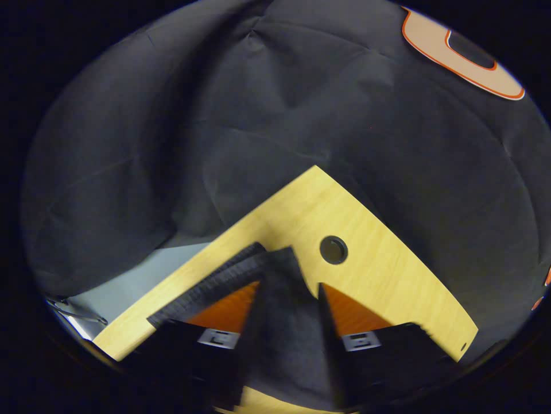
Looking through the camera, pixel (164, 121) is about 35 cm away.
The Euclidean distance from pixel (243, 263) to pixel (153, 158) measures 42 cm.
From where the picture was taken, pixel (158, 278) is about 87 cm away.
